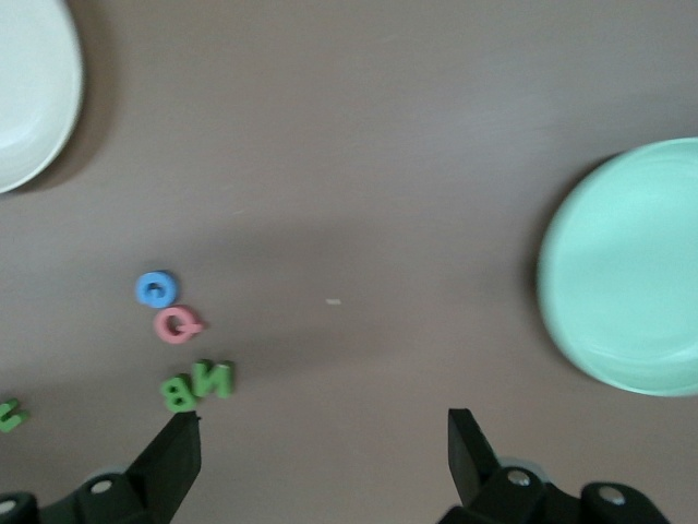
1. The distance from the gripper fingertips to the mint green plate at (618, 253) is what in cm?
29.0 centimetres
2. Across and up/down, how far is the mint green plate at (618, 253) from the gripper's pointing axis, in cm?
right: 22.6 centimetres, up: 4.7 centimetres
